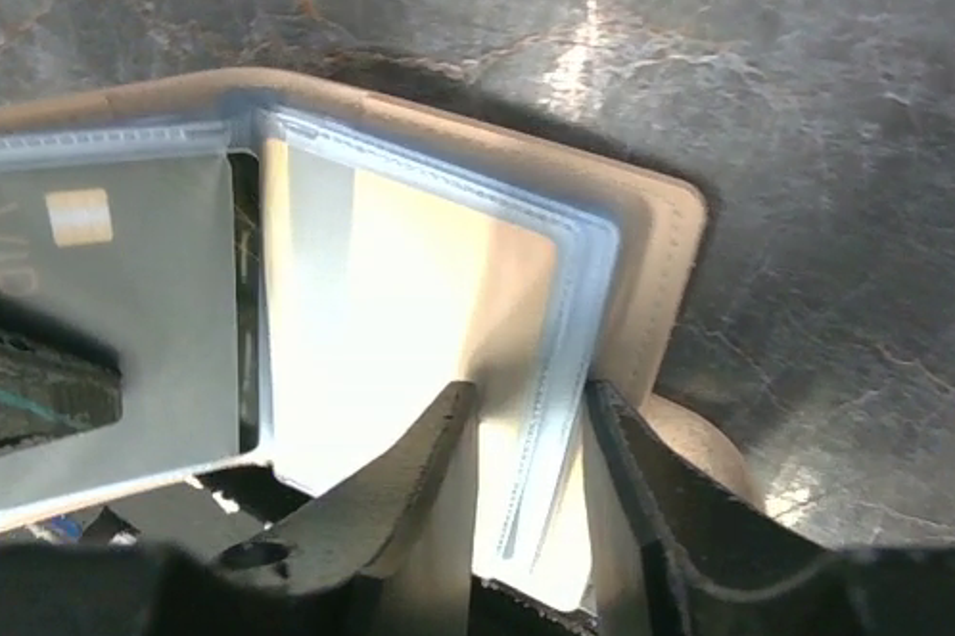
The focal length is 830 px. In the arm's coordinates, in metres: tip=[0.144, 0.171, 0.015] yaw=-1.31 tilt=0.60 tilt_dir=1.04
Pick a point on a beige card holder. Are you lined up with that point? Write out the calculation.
Beige card holder: pixel (658, 207)
Spot straight below the gripper: (534, 393)
Gap right in the image ≈ 0.018 m
Gap up in the image ≈ 0.038 m
Image right, in the arm's axes = (cos(yaw), sin(yaw)) = (cos(-1.31), sin(-1.31)) = (0.258, -0.966)
Image up, in the arm's axes = (-sin(yaw), cos(yaw)) = (0.966, 0.258)
Move = gap right × image right + gap up × image up = 0.018 × (0.258, -0.966) + 0.038 × (0.966, 0.258) = (0.041, -0.008) m
New position = tip + move = (0.144, 0.171) + (0.041, -0.008) = (0.185, 0.163) m
Distance to move = √(0.041² + (-0.008)²) = 0.042 m
Lined up (within 0.02 m)? 0.042 ≥ 0.02, so no
